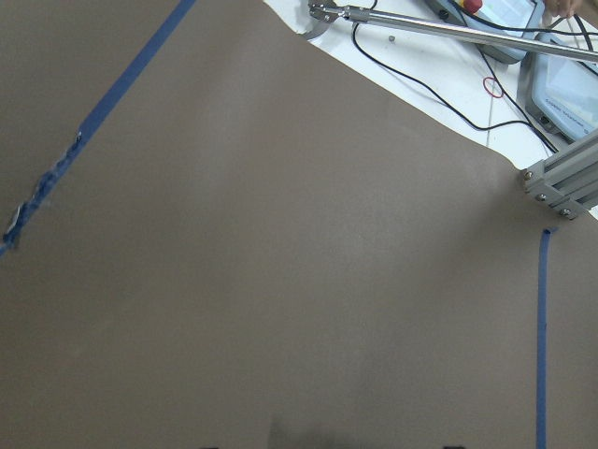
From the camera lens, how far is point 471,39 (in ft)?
2.137

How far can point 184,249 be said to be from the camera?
0.285 m

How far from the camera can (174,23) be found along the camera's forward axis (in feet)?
1.170

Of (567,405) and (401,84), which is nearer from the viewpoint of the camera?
(567,405)

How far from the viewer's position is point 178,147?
31.4cm

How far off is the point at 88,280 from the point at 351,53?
47.7 cm

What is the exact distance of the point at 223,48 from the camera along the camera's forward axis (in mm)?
367

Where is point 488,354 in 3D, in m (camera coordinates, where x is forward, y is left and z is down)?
(0.347, -0.151, 0.102)

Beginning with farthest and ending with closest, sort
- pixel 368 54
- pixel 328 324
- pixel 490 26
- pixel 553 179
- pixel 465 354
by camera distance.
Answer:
pixel 490 26
pixel 368 54
pixel 553 179
pixel 465 354
pixel 328 324

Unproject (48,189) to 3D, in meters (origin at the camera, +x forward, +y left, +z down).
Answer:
(0.267, 0.154, -0.023)

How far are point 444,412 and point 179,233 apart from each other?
22.5cm

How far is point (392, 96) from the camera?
0.429m

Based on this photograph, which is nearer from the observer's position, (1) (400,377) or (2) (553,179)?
(1) (400,377)

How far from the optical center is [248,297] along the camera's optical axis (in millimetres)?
289

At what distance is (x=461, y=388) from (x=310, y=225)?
0.165 meters

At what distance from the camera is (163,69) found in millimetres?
335

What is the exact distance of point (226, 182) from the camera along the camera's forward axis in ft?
1.043

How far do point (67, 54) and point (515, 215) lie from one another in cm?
41.2

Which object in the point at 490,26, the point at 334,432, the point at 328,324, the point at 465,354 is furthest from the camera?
the point at 490,26

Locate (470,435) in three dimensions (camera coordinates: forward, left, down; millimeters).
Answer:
(311, -123, 150)

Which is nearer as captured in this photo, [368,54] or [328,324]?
[328,324]

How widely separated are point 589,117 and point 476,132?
0.251m

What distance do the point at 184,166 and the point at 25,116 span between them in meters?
0.103
